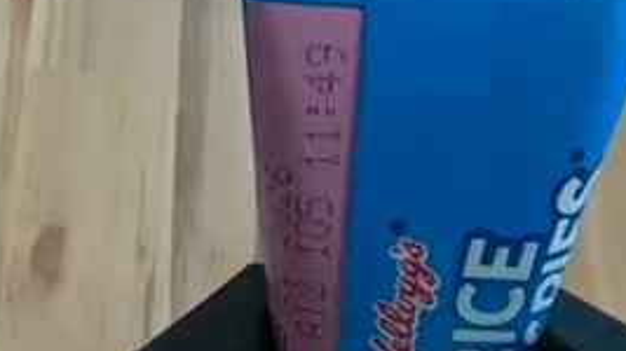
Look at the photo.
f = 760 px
Estimate the camera's range to the blue box at (456, 186). I need it in inches. A rough figure will do. Just the number. Answer: 3
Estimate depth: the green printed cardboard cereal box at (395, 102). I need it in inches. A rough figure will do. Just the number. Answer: not in view
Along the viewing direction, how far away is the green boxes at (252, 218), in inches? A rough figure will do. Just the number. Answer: green boxes not found
